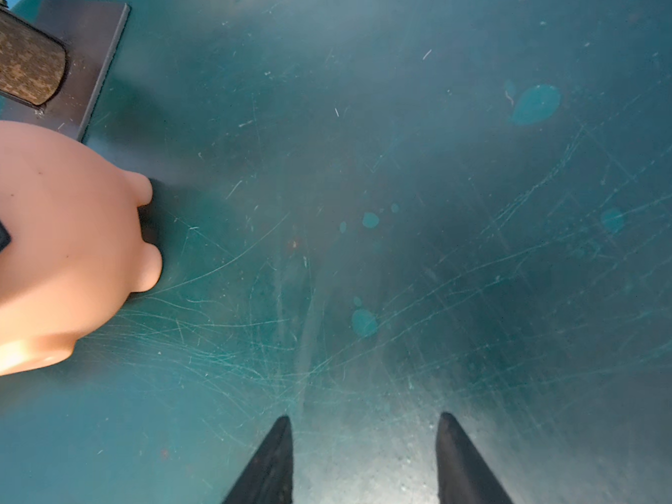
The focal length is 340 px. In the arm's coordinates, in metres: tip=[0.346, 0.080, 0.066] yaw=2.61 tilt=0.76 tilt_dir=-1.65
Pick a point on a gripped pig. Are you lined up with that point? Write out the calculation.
Gripped pig: at (32, 226)
Going straight down, the gripper lands at: (406, 404)
Offset right in the image ≈ -0.147 m
Offset up in the image ≈ 0.069 m
Image right, in the arm's axes = (cos(yaw), sin(yaw)) = (cos(2.61), sin(2.61)) = (-0.862, 0.507)
Image up, in the arm's axes = (-sin(yaw), cos(yaw)) = (-0.507, -0.862)
Move = offset right × image right + offset up × image up = -0.147 × (-0.862, 0.507) + 0.069 × (-0.507, -0.862) = (0.092, -0.134) m
Goal = tip + move = (0.346, 0.080) + (0.092, -0.134) = (0.438, -0.054) m
Distance to move = √(0.092² + (-0.134)²) = 0.163 m
Lined up (within 0.02 m)? 0.163 ≥ 0.02, so no
